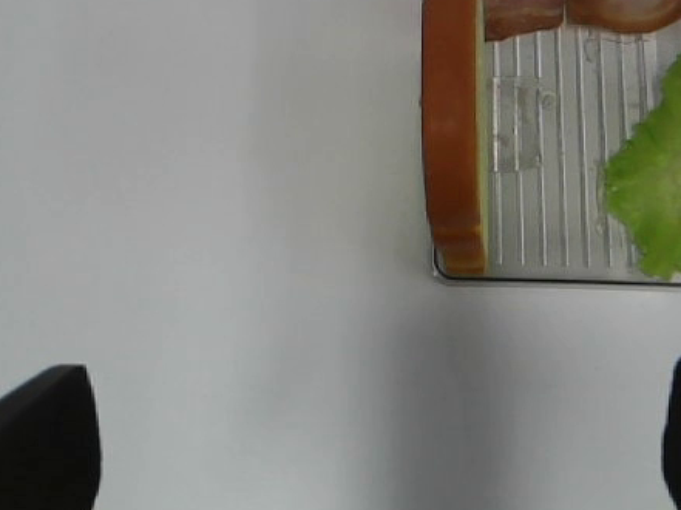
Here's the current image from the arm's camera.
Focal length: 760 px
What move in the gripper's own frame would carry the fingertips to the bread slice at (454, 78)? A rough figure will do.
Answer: right by 1 inch / up by 1 inch / forward by 6 inches
